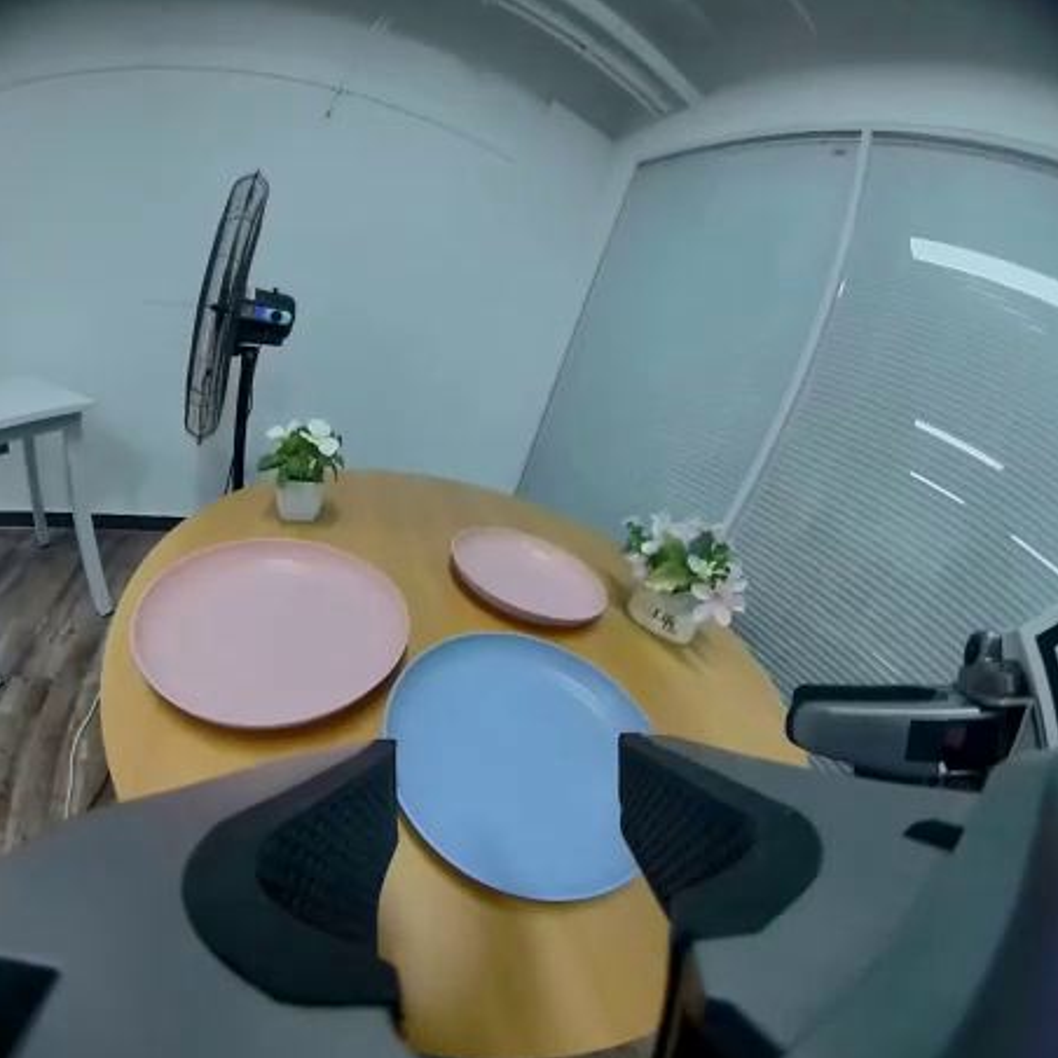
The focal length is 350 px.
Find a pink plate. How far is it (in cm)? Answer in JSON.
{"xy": [525, 576], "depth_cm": 55.5}
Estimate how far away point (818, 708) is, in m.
0.14
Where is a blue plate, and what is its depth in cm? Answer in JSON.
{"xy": [504, 726], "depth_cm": 29.3}
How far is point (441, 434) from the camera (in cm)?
160.5
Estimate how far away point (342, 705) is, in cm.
23.3
